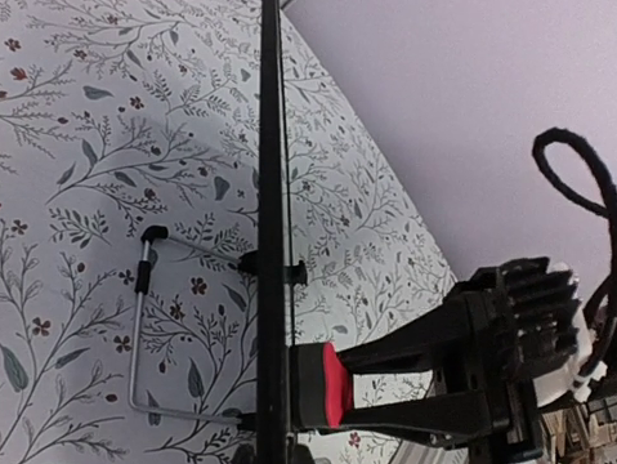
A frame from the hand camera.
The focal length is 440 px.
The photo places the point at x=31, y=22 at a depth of 34.9 centimeters.
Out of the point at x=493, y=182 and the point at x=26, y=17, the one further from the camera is the point at x=493, y=182.
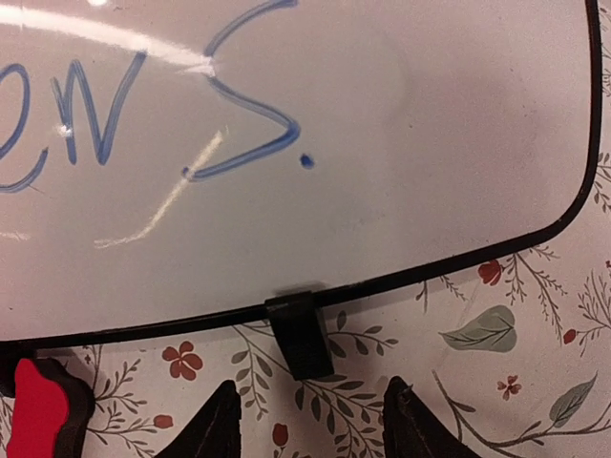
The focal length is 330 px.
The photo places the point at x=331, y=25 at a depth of 6.3 centimeters.
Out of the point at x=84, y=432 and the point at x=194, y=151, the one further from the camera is the point at x=84, y=432.
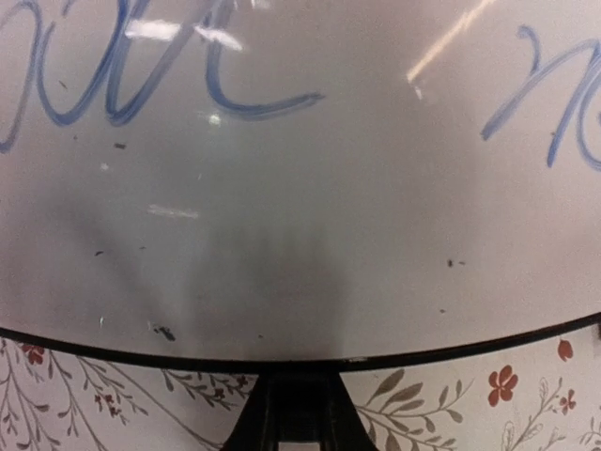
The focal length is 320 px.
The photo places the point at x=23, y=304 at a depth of 10.5 centimeters.
